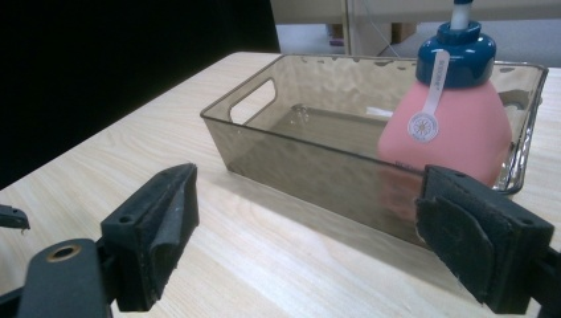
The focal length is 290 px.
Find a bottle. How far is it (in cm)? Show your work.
Position in the image: (446, 130)
Endpoints: (416, 75), (506, 113)
Size in pixels = √((506 - 416)² + (113 - 75)²) = 98 px
Actual size ≈ 5.9 cm
Depth = focal length · actual size / size in pixels = 290 · 5.9 / 98 = 17.5 cm
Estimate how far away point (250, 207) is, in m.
0.285
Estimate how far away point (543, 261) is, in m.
0.062
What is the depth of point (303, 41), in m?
2.599
